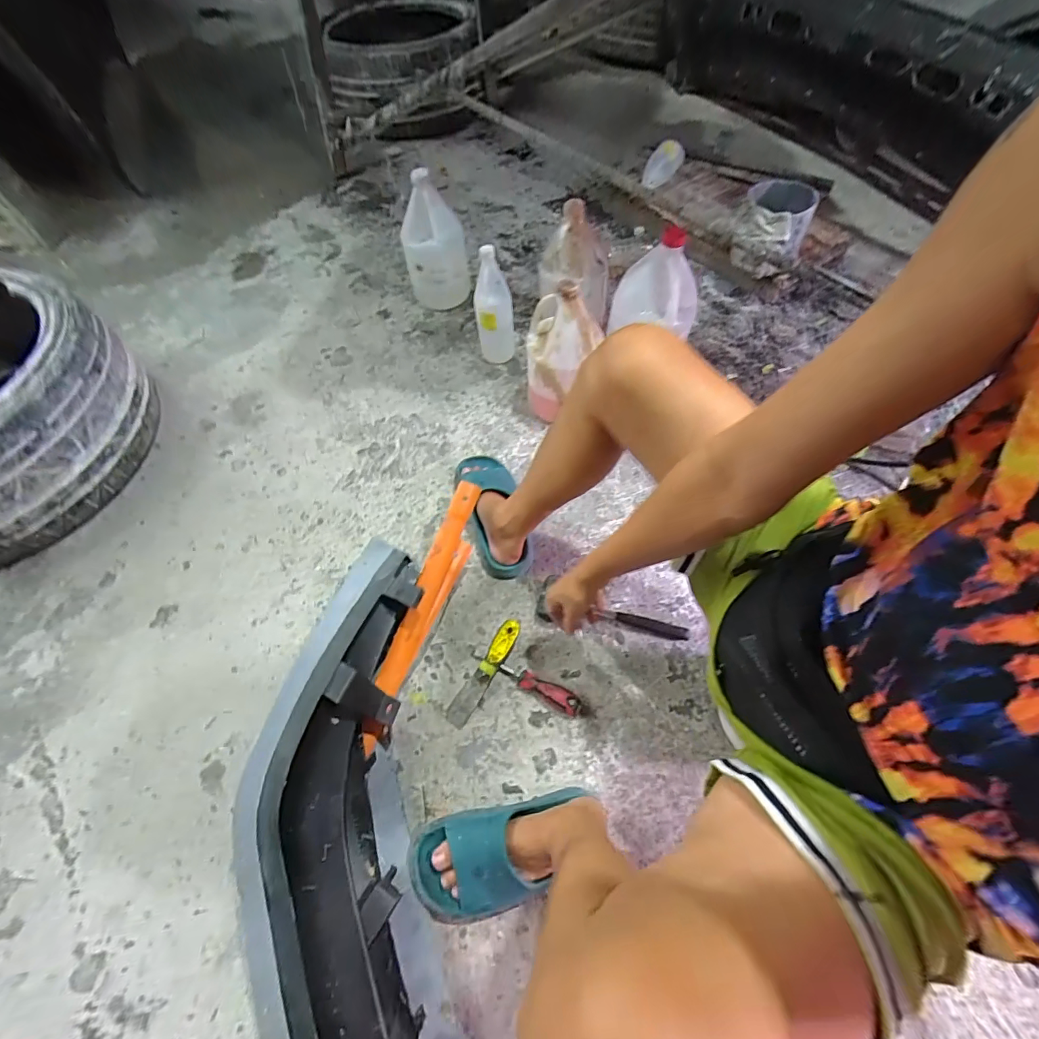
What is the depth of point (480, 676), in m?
0.73
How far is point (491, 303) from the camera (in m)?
0.99
